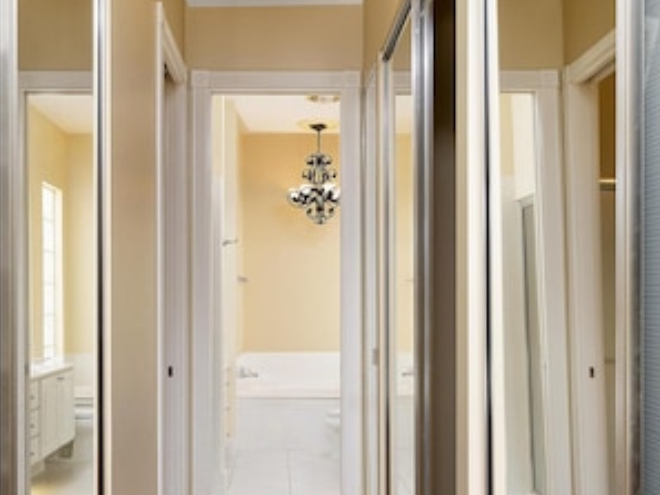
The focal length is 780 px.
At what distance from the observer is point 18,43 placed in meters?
1.46

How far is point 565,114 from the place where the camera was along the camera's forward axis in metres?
1.40

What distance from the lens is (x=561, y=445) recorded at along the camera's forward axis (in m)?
1.40

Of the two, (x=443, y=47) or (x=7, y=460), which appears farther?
(x=443, y=47)

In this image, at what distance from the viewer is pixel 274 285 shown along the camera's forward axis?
821 centimetres

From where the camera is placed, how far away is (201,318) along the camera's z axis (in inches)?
157

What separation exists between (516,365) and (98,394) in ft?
3.82

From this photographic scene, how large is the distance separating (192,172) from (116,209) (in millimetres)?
1693

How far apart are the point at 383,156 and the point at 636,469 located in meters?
2.63

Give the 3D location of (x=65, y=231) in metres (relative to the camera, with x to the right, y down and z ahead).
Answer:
(-0.62, -0.03, 1.83)

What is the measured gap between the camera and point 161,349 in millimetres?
3139

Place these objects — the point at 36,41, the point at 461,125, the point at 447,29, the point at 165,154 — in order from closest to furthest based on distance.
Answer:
1. the point at 36,41
2. the point at 461,125
3. the point at 447,29
4. the point at 165,154

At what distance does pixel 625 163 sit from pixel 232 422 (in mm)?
5000

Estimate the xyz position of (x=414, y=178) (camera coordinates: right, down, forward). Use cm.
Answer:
(30, -24, 283)

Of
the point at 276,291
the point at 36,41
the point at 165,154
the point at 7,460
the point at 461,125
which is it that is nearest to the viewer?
the point at 7,460

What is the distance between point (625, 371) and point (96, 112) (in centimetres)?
161

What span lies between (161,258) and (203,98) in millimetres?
1204

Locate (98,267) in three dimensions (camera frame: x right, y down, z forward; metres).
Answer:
(-0.65, 0.06, 2.18)

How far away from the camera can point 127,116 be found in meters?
2.57

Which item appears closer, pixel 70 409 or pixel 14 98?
pixel 14 98

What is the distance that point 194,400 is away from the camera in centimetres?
396

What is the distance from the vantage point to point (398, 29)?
3.17 m

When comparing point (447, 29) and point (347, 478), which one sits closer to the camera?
point (447, 29)
